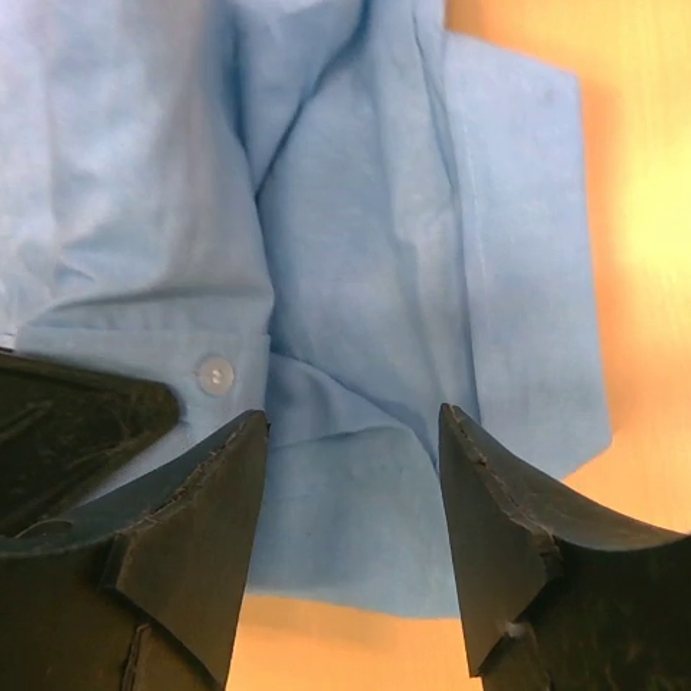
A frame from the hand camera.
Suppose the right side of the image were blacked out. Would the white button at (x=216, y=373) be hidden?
no
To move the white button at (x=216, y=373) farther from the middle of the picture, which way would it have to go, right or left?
left
